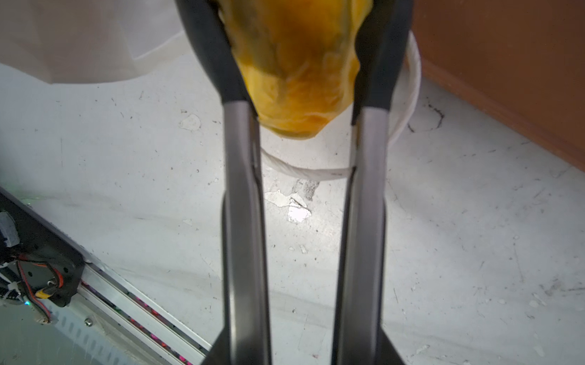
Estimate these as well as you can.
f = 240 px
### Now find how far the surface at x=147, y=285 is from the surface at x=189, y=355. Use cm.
8.4

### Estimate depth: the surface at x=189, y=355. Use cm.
26.1

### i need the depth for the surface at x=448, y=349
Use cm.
18.3

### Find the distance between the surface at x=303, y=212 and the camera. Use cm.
18.1

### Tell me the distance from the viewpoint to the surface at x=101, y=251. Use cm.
24.8

